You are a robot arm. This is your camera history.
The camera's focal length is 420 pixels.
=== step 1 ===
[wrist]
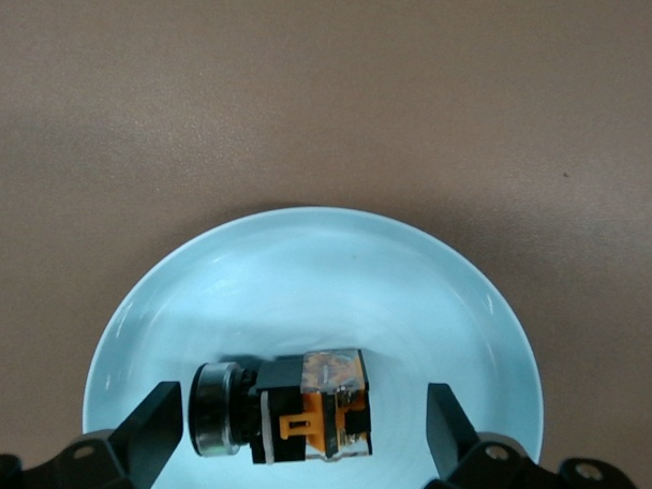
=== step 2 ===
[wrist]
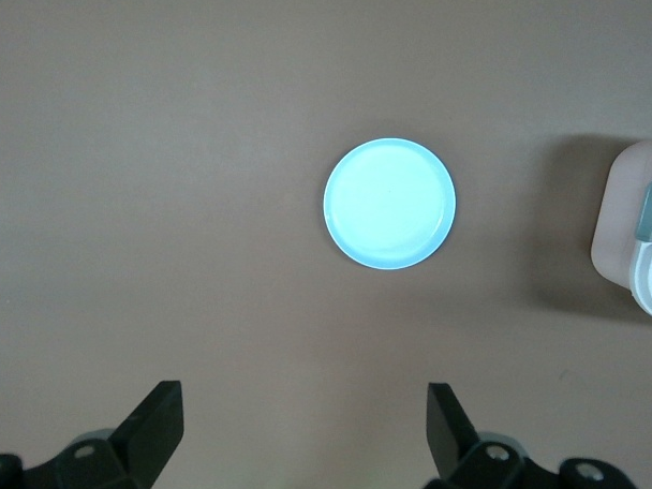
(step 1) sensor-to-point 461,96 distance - 170 millimeters
